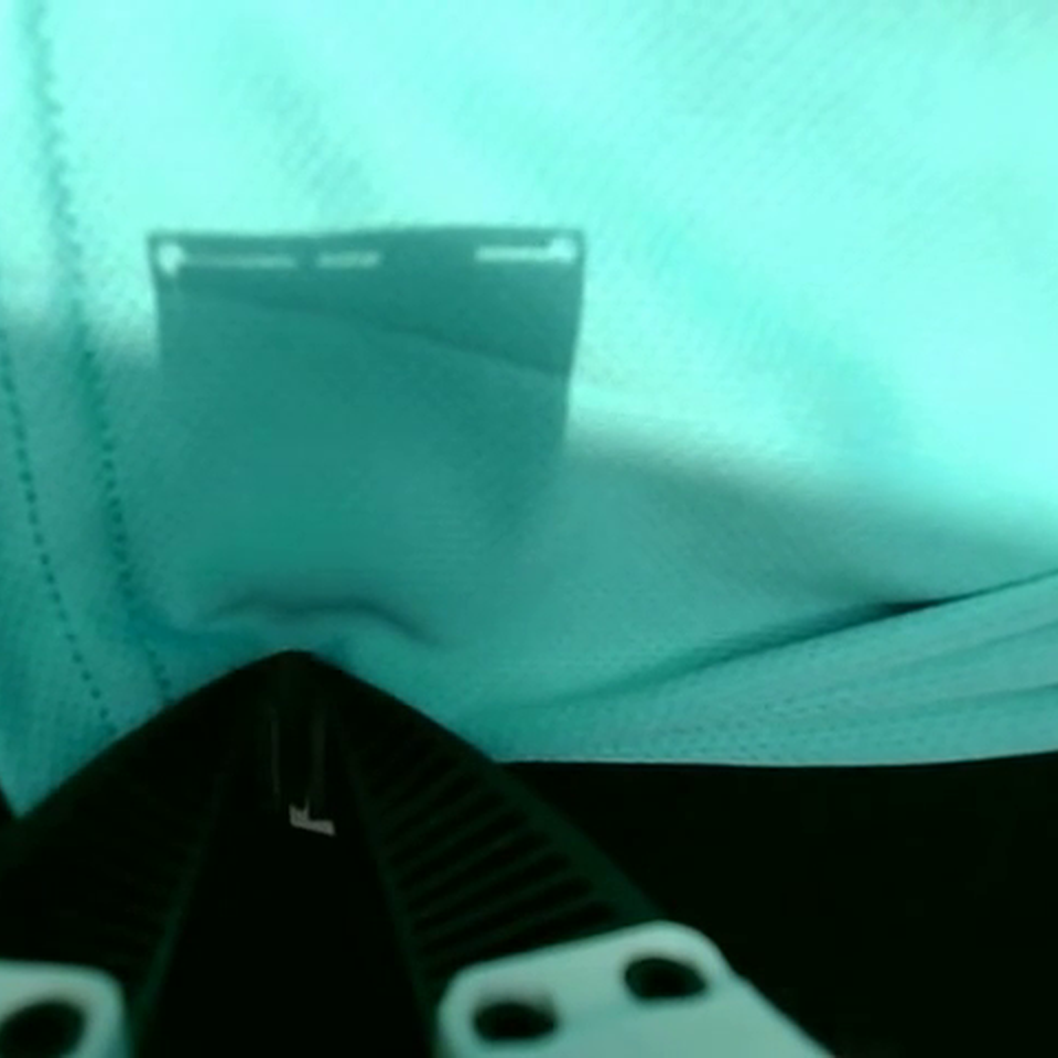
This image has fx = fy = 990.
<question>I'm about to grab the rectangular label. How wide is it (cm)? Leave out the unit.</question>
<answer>4.8</answer>
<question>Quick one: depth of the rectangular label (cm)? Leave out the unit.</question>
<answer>10.8</answer>
